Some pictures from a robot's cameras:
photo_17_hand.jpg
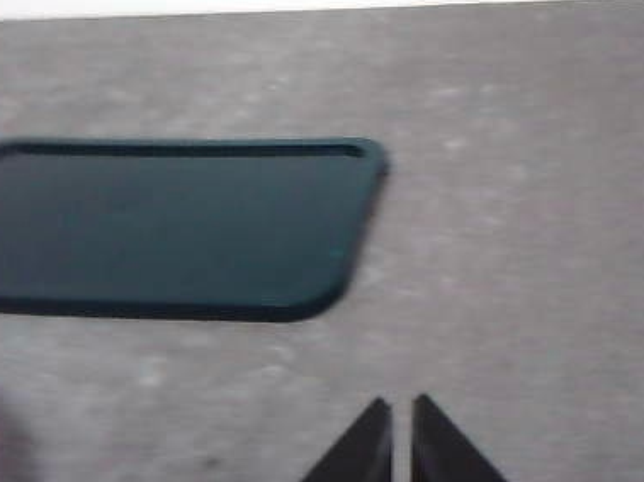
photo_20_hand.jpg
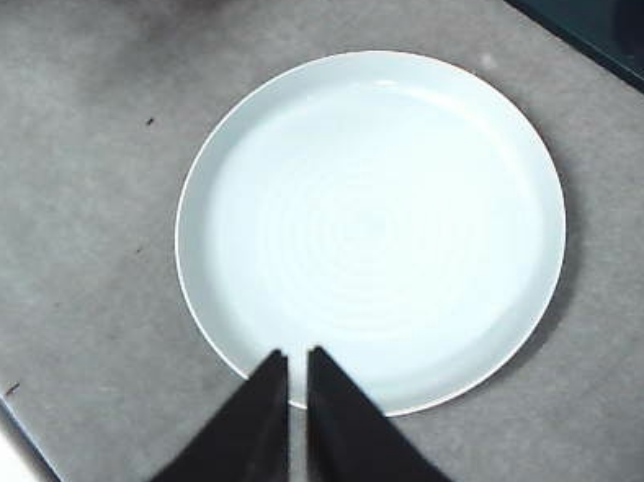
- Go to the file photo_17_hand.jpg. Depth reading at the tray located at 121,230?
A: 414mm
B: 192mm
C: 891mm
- A
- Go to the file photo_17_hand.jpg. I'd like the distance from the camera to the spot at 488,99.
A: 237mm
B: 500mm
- B
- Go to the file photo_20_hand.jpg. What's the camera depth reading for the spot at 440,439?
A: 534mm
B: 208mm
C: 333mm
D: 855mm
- C
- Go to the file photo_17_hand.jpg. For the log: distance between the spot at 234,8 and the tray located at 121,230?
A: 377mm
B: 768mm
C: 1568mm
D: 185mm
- A
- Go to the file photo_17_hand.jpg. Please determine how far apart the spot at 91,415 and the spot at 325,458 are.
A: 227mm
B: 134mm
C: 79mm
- A
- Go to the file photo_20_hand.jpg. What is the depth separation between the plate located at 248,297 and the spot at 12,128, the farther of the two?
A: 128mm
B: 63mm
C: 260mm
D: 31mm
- B
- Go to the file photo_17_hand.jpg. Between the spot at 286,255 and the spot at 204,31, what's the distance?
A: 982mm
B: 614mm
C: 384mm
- C
